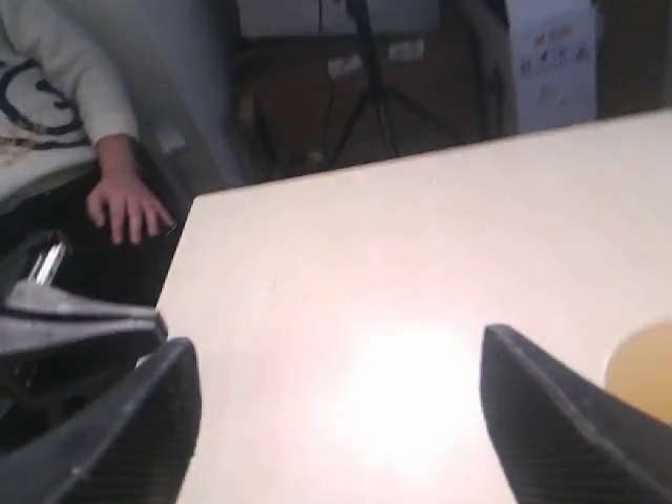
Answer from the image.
Seen from the camera, the tripod located at (378,88) lies at a depth of 134.7 cm.
The distance between the camera and point (339,100) comes out to 162.3 cm.
The depth of point (663,86) is 141.9 cm.
Looking through the camera, point (18,323) is about 24.8 cm away.
The estimated depth of point (465,267) from the camera is 50.6 cm.
Of the pair point (363,454) and point (228,379), the one farther out is point (228,379).
distance from point (18,323) to point (363,454) is roughly 24.6 cm
